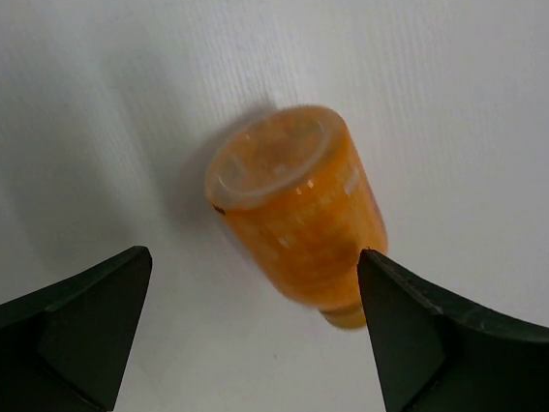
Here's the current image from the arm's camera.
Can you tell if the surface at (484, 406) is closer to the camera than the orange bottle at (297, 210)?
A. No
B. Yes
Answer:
B.
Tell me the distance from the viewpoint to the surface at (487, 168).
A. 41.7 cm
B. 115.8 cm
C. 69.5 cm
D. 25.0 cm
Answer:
D.
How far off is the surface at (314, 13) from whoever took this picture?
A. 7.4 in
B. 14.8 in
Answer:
A.
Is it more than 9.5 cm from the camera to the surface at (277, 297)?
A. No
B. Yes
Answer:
B.
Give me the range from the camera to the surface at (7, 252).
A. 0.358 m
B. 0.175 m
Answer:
B.
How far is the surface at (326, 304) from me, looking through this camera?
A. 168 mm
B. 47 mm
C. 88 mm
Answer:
A.
